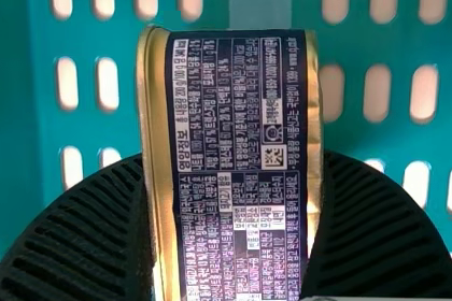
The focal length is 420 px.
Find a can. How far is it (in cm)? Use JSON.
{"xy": [229, 112], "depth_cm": 11.3}
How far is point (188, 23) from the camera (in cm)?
17.2
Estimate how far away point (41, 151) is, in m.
0.183
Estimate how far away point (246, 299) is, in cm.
12.2
